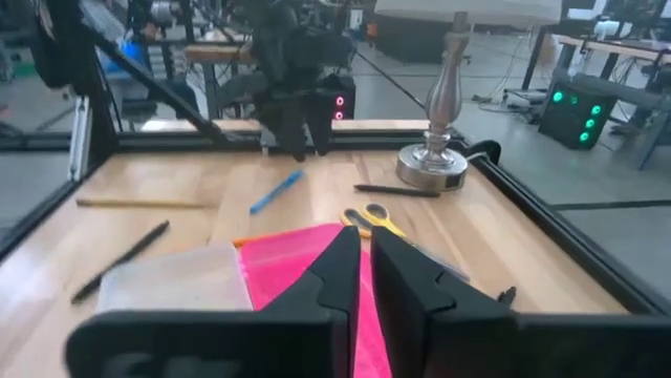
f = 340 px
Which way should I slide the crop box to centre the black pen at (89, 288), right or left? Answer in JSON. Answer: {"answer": "left"}
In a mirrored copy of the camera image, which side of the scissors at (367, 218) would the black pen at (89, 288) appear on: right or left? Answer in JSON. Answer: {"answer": "right"}
